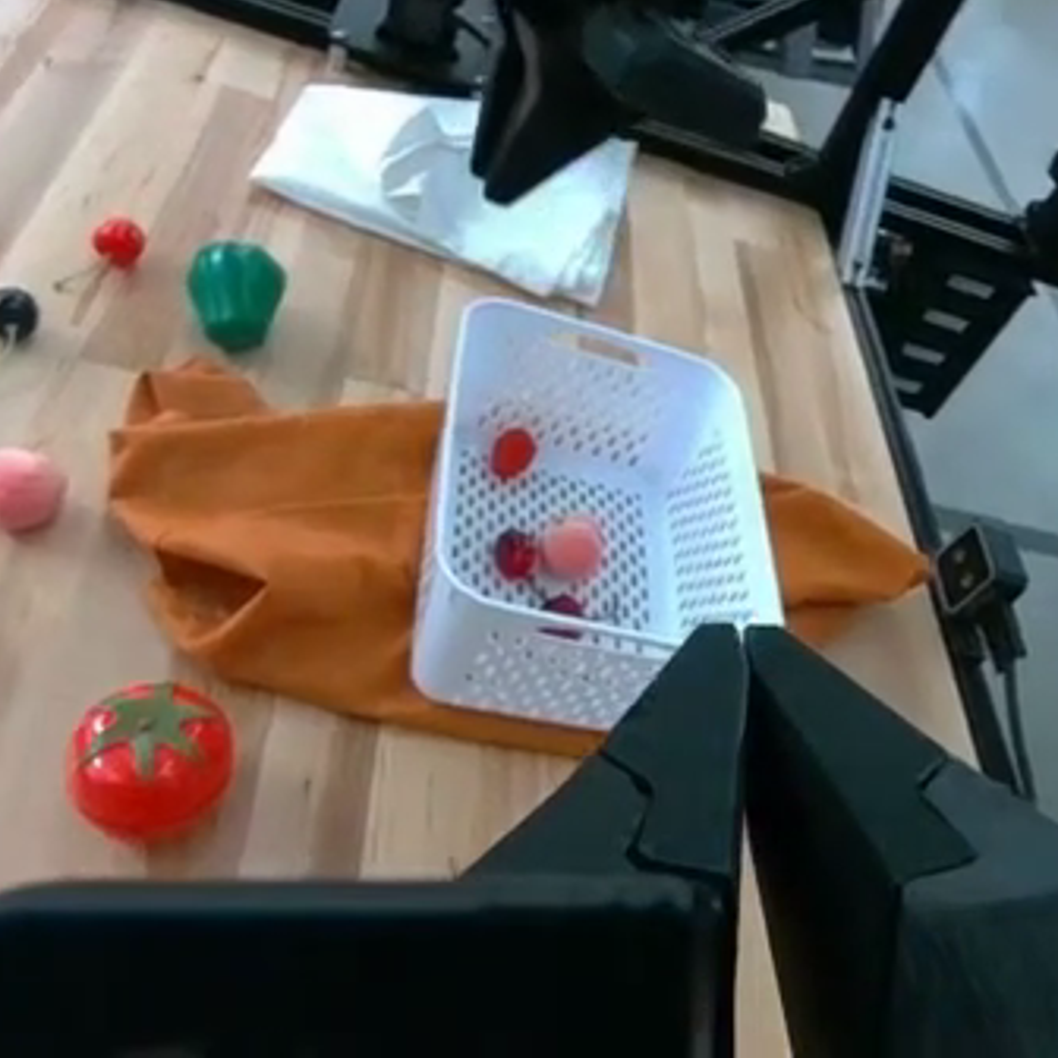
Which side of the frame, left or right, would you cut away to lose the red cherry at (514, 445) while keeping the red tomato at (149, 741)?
right
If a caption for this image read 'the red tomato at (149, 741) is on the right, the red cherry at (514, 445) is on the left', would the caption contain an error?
yes
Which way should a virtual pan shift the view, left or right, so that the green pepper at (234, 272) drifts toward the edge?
right
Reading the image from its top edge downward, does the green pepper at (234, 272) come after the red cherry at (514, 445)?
no
